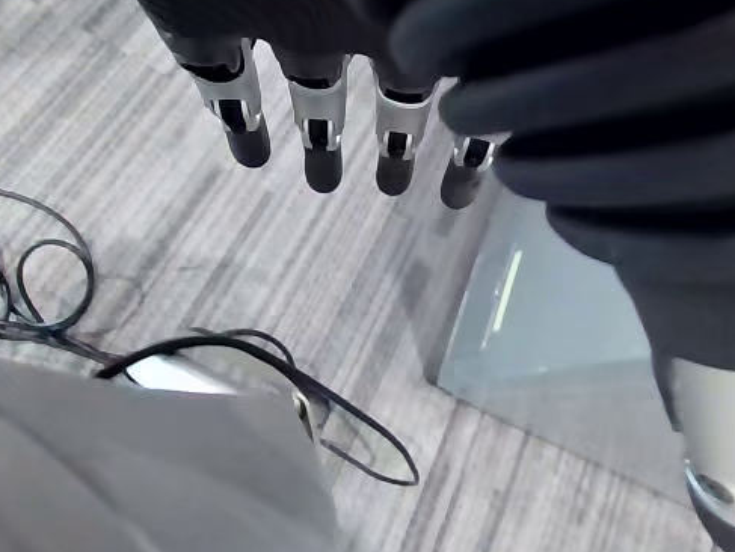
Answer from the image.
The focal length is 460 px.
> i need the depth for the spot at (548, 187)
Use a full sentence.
From the lens, the spot at (548, 187) is about 0.064 m away.
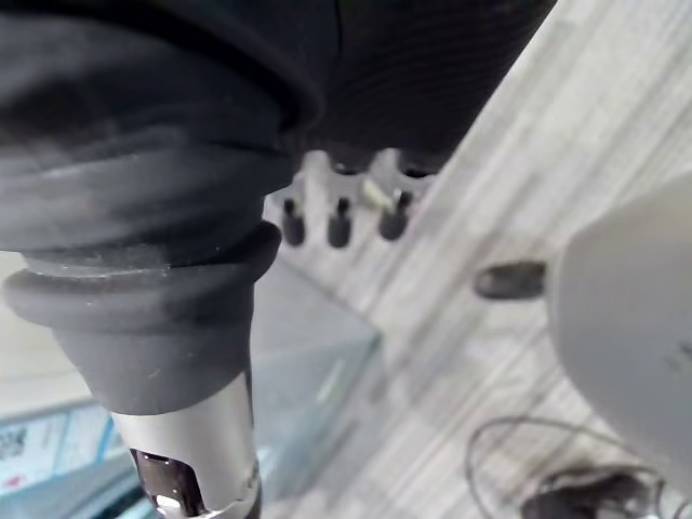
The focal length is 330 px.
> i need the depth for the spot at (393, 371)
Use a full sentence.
From the lens, the spot at (393, 371) is about 0.723 m away.
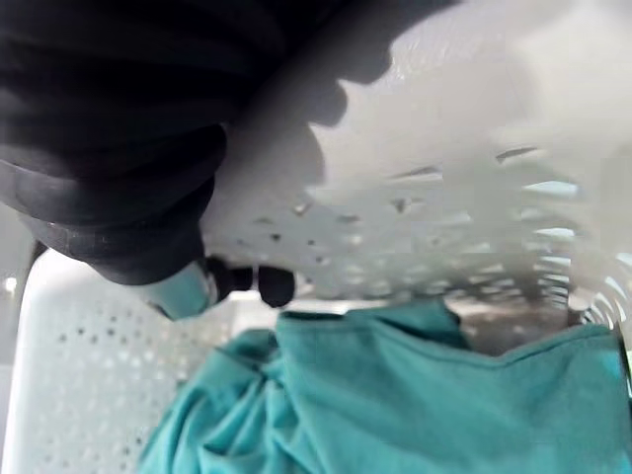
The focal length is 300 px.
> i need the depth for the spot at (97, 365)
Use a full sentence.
From the lens, the spot at (97, 365) is about 0.158 m away.
